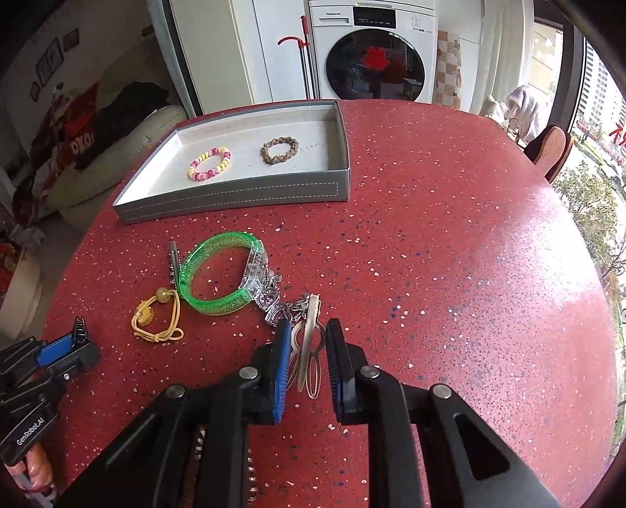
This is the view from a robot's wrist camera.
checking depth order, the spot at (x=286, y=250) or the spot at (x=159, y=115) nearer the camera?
the spot at (x=286, y=250)

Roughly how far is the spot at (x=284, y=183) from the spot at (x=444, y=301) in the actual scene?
approx. 16.4 cm

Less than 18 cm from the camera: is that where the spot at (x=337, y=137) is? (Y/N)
N

